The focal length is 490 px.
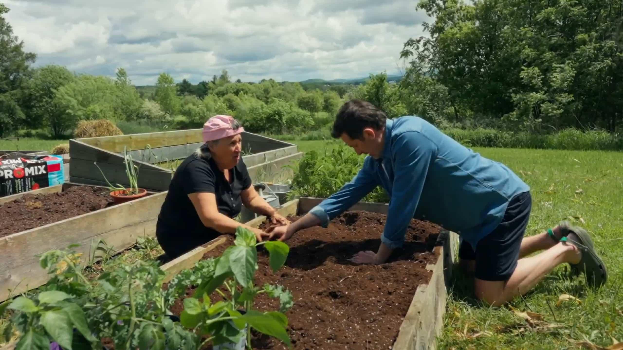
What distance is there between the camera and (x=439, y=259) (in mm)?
2924

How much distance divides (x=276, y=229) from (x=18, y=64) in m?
44.5

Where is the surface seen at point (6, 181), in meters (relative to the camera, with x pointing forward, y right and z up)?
(5.62, -3.48, -0.07)

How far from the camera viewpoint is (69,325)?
1216mm

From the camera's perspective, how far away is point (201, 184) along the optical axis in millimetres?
3293

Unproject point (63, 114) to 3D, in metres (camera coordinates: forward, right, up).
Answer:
(38.22, -19.20, 4.70)

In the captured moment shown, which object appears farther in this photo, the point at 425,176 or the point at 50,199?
the point at 50,199

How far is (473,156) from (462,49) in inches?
1089

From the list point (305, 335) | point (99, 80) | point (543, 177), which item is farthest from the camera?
point (99, 80)

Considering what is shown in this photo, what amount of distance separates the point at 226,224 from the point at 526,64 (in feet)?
71.6

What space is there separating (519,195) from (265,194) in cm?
265

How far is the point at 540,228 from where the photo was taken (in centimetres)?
484

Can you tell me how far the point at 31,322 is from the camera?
48.5 inches

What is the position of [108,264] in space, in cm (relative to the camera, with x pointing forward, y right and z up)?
(406, -167, -74)

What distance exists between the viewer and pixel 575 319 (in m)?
2.82

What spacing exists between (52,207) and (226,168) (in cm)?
264

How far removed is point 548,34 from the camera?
19406 mm

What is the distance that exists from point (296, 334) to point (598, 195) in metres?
5.49

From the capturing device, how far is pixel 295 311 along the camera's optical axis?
92.9 inches

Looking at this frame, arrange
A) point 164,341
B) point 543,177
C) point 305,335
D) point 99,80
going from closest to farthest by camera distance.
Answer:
point 164,341 → point 305,335 → point 543,177 → point 99,80

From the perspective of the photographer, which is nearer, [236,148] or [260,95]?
[236,148]

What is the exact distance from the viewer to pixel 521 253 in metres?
3.66

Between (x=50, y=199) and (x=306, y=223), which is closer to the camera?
(x=306, y=223)
